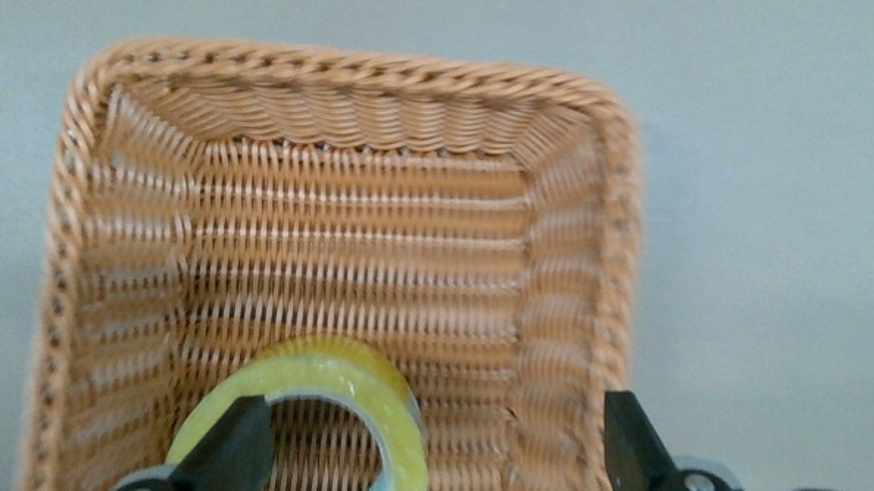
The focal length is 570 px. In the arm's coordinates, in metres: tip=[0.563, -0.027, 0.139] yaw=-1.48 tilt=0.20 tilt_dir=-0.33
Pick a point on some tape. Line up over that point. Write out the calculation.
Tape: at (331, 369)
Spot straight below the gripper: (430, 328)
Gap right in the image ≈ -0.042 m
Gap up in the image ≈ -0.006 m
Image right, in the arm's axes = (cos(yaw), sin(yaw)) = (cos(-1.48), sin(-1.48)) = (0.091, -0.996)
Image up, in the arm's axes = (-sin(yaw), cos(yaw)) = (0.996, 0.091)
Move = gap right · image right + gap up · image up = -0.042 · (0.091, -0.996) + (-0.006) · (0.996, 0.091) = (-0.010, 0.041) m
Target = tip + move = (0.563, -0.027) + (-0.010, 0.041) = (0.553, 0.014) m
Distance to move = √((-0.010)² + 0.041²) = 0.042 m
Already lined up (within 0.02 m)? 0.042 ≥ 0.02, so no
